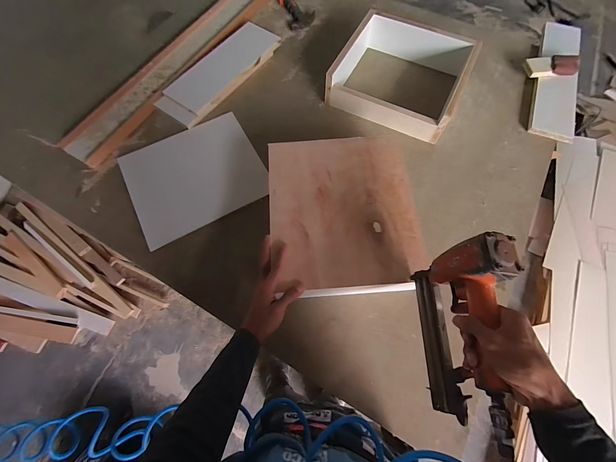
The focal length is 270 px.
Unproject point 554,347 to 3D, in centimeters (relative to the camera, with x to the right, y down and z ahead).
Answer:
(107.7, 51.0, 118.6)

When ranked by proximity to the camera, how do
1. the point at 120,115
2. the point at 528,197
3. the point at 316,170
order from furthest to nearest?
the point at 120,115 → the point at 528,197 → the point at 316,170

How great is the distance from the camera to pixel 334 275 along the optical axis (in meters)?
0.504

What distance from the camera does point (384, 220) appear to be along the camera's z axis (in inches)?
21.78

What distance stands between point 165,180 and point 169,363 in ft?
3.202

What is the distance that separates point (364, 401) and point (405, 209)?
386mm

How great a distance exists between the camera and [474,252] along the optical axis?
0.367 metres

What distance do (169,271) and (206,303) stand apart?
0.116 m

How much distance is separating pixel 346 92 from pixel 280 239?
0.458 m

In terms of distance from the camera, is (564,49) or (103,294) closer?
(564,49)

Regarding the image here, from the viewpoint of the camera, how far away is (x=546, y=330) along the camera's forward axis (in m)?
1.227

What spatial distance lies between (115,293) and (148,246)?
88.9 centimetres

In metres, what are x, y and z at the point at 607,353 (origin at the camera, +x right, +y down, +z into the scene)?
(1.312, 0.536, 1.184)

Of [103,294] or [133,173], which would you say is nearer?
[133,173]

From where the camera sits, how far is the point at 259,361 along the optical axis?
1.206 m

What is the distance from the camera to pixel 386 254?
1.729 ft

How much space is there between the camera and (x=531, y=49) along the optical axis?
87.1cm

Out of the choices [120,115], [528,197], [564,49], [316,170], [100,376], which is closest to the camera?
[316,170]

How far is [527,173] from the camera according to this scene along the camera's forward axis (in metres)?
0.691

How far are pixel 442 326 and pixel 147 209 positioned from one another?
2.236 feet

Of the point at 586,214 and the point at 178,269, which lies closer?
the point at 178,269

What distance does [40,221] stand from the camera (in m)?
1.302

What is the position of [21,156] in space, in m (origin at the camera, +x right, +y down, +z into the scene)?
(-0.819, -0.213, 0.773)
